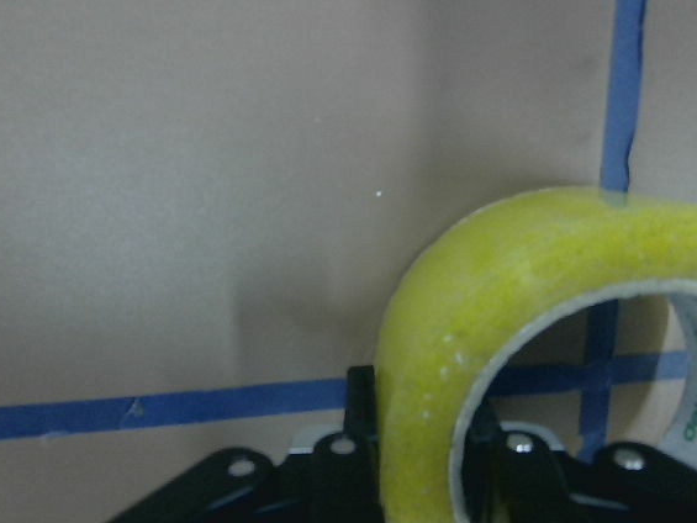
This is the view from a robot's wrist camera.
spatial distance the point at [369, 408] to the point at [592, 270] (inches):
2
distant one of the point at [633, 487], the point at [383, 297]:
point at [383, 297]
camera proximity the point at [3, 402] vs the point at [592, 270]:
point at [592, 270]
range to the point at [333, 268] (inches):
6
